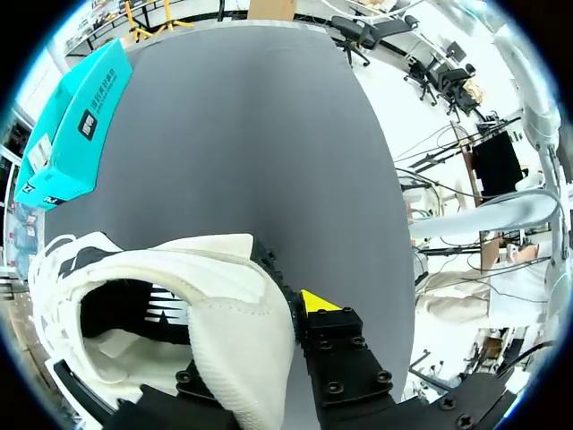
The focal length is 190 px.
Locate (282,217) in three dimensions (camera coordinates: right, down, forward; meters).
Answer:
(-0.004, -0.004, 0.316)

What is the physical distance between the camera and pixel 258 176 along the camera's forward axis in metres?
0.318

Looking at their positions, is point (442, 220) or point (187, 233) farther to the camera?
point (442, 220)

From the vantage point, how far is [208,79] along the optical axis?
0.330 m

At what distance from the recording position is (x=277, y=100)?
0.351 m

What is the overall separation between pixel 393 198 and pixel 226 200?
1.135 feet

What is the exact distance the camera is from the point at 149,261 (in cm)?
6.6

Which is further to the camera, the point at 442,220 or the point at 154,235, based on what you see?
the point at 442,220

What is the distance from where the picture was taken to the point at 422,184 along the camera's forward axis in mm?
754

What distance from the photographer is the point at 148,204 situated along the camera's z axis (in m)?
0.272

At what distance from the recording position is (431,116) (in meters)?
1.735

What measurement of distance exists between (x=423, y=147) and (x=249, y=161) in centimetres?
206.6

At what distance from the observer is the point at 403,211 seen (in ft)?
1.216

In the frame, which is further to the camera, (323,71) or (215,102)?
(323,71)

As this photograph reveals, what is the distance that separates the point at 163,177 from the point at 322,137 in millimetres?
318

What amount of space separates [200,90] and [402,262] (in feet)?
1.945

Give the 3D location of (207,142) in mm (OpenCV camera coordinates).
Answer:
(-143, -142, 309)
